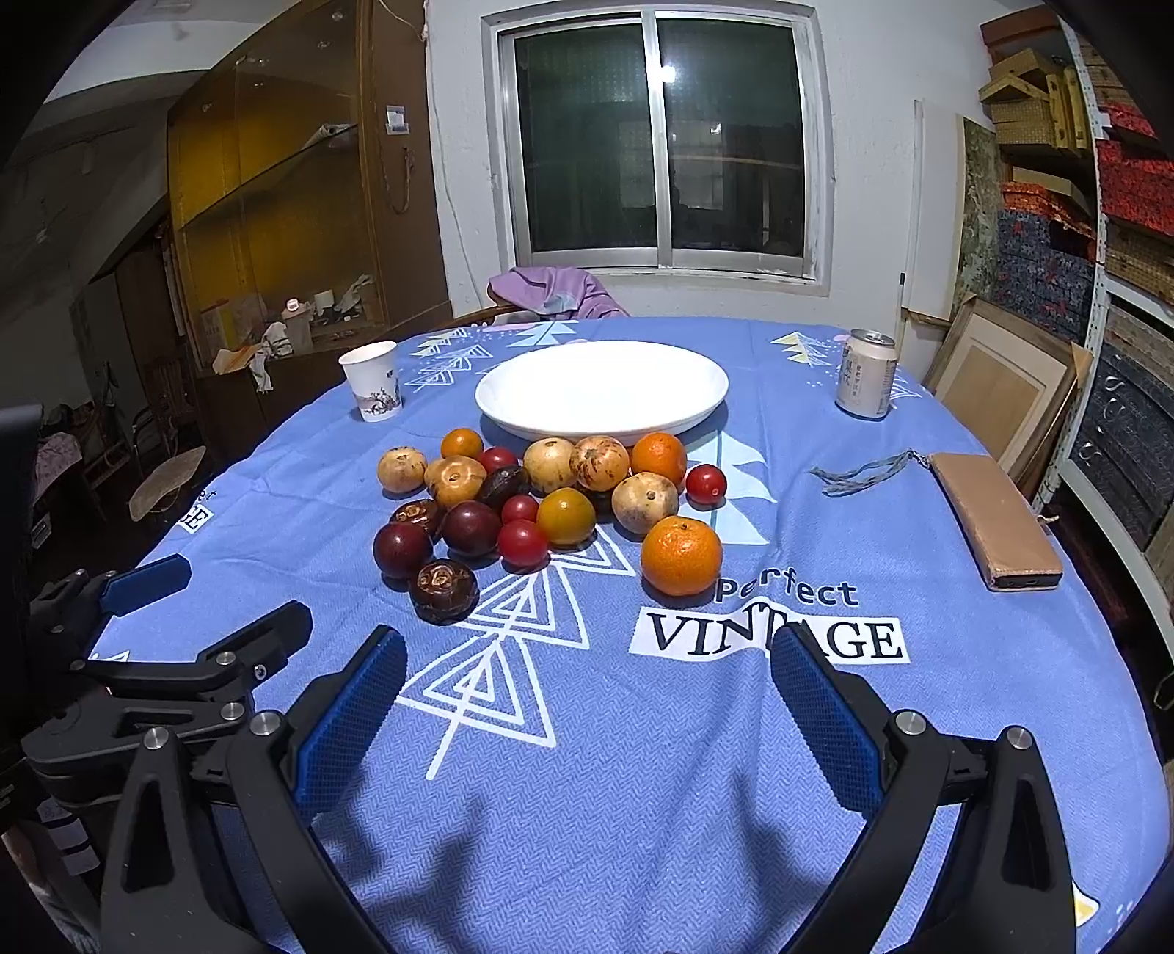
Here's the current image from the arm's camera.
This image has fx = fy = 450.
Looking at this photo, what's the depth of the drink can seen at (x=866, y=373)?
40.1 cm
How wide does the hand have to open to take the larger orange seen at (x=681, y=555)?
4.6 cm
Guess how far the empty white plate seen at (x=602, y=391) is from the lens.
49.1 cm
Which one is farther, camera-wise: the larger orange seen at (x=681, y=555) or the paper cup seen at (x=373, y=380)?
The paper cup
